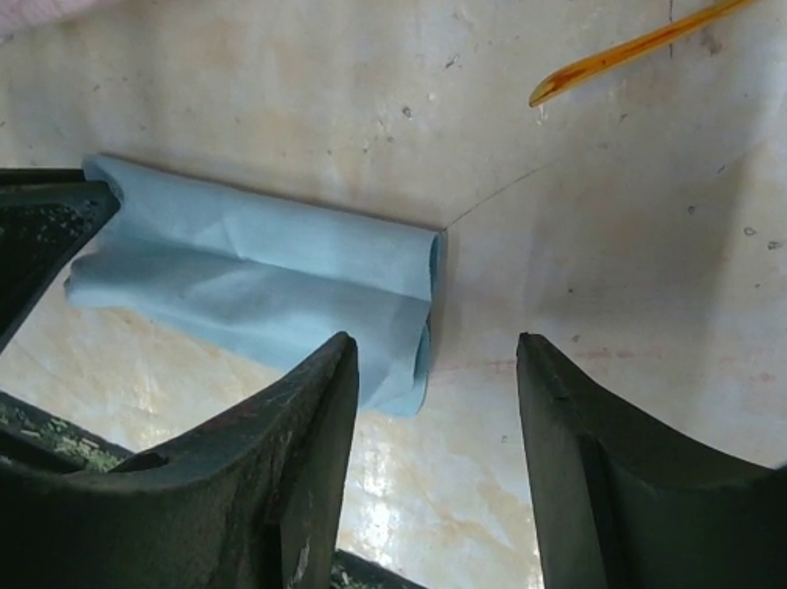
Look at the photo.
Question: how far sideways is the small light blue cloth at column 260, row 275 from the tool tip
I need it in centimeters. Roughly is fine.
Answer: 6 centimeters to the left

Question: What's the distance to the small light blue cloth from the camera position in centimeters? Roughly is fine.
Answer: 19 centimeters

